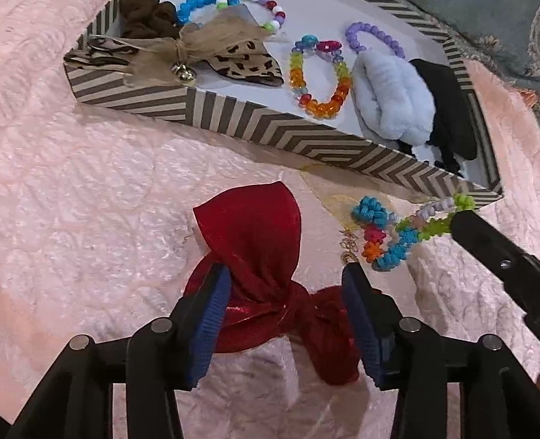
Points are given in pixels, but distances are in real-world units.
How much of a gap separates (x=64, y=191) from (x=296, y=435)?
6.86 inches

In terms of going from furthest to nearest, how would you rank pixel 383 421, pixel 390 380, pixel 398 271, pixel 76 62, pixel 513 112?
pixel 513 112, pixel 398 271, pixel 383 421, pixel 76 62, pixel 390 380

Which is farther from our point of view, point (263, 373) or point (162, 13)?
point (162, 13)

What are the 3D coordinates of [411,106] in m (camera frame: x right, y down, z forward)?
(0.096, -0.076, 0.170)

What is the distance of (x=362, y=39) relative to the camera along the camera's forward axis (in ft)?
0.778

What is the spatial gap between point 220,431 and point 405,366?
0.100 metres

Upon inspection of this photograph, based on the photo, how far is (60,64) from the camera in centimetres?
13.9

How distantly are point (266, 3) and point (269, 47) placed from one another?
0.207 feet

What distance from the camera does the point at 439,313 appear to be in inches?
6.61

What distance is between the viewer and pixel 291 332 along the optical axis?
0.453ft

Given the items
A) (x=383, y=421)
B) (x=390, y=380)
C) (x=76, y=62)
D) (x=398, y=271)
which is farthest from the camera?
(x=398, y=271)

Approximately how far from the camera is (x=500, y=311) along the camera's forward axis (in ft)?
0.608

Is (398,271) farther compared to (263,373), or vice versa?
(398,271)

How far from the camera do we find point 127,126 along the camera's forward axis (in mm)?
145

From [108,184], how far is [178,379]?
0.353 feet

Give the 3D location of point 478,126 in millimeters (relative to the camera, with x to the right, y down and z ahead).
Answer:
(202, -87, 217)

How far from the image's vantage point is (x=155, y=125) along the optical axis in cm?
15.0

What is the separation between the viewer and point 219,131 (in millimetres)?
159

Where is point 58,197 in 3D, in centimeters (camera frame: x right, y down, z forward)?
(-11.2, -0.9, 12.2)

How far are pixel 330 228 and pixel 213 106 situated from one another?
0.312ft

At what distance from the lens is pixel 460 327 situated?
0.169m

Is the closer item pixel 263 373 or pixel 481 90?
pixel 263 373

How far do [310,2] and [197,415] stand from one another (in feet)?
1.126
